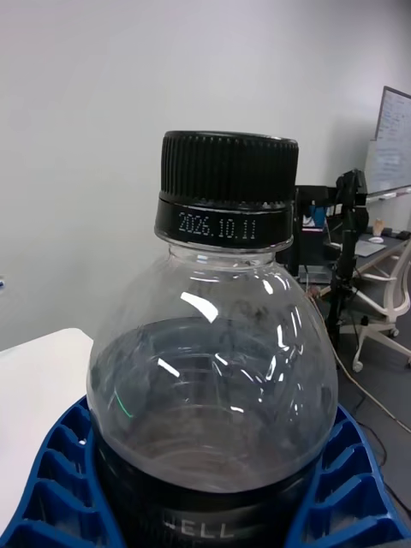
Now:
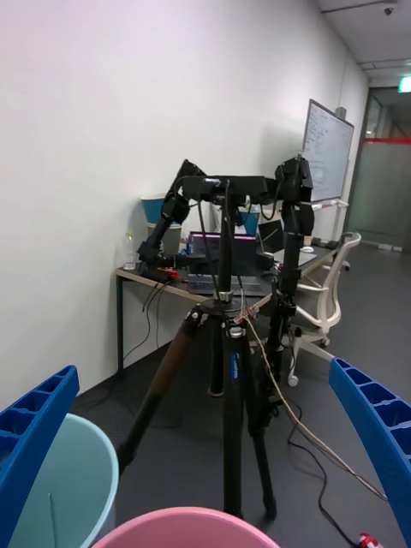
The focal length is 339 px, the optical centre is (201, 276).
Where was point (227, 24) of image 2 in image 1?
[298, 23]
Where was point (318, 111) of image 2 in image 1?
[394, 97]
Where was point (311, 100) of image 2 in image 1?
[385, 87]
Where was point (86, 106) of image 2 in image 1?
[173, 119]
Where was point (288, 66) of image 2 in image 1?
[362, 52]
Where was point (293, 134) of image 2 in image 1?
[365, 121]
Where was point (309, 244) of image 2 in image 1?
[379, 234]
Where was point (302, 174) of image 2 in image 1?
[358, 183]
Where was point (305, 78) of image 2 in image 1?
[380, 62]
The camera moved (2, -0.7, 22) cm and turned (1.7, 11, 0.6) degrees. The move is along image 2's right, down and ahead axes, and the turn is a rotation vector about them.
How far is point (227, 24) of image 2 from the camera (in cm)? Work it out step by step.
Same point in image 1: (298, 23)
Lens distortion: too large to triangulate
Estimated depth ≈ 218.7 cm
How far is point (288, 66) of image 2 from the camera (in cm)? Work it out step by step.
Same point in image 1: (362, 52)
Lens distortion: too large to triangulate
Estimated depth ≈ 306.3 cm
